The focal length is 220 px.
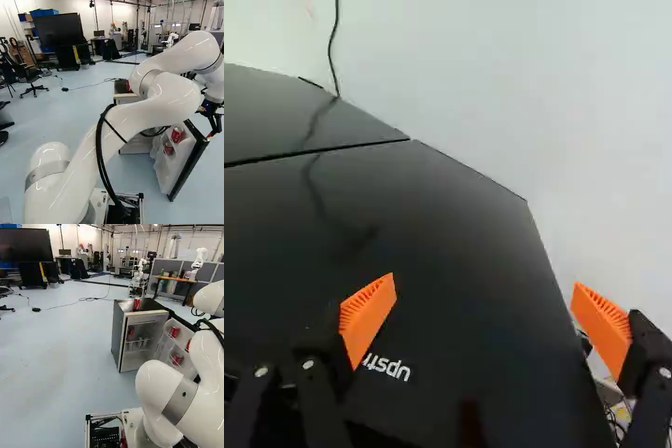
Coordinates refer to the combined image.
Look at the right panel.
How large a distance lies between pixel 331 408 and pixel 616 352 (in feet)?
0.45

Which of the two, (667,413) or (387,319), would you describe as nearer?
(667,413)

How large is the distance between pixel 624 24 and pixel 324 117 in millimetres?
858

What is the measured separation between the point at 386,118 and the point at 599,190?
2.664ft

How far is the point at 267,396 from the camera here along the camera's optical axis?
0.10 meters

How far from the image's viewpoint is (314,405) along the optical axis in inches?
3.64

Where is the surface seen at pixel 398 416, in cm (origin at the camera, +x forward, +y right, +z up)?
(12.8, -2.9, -11.1)

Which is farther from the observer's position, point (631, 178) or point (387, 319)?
point (631, 178)

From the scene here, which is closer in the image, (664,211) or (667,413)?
(667,413)

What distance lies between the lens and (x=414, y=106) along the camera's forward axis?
0.81m

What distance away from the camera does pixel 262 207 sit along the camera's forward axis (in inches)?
9.31

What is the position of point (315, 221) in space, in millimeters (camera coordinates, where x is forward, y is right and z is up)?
(248, -130, 1)

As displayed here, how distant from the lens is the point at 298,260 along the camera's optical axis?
0.658ft

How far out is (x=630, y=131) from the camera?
677 millimetres

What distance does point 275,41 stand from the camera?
2.702 ft

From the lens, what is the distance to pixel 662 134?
0.66 metres

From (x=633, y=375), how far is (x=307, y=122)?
0.59 m
